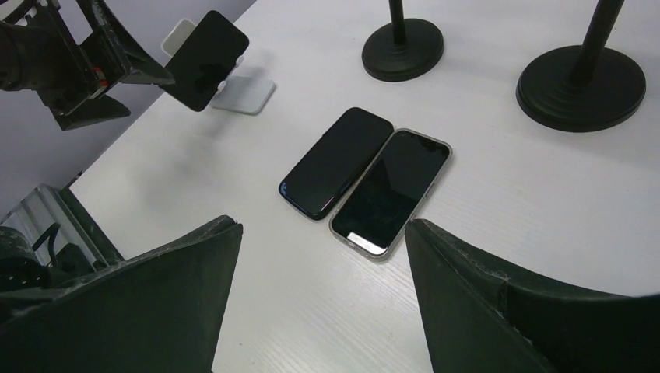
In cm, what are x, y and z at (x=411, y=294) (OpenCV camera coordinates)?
(7.8, 10.2, 31.1)

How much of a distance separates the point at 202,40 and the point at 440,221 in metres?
0.399

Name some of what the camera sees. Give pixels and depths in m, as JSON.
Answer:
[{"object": "phone", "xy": [206, 59], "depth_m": 0.474}]

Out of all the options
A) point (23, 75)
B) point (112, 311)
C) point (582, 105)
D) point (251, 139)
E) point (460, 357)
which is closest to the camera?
point (112, 311)

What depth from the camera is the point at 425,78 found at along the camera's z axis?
1.429 feet

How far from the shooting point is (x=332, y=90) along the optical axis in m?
0.479

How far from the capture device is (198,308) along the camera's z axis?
0.334ft

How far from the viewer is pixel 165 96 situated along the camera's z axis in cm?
61.4

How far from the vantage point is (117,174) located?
0.545 m

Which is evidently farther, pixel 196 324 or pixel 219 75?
pixel 219 75

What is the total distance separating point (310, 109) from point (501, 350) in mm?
432

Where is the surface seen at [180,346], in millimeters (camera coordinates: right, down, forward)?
(-39, 44, 89)

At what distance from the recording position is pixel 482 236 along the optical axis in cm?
31.7

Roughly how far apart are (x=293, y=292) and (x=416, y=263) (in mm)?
241

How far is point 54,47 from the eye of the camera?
1.033 feet

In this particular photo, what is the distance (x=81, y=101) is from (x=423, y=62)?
394 millimetres

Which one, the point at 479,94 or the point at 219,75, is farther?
the point at 219,75

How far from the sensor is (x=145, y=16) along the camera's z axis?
60.0 centimetres
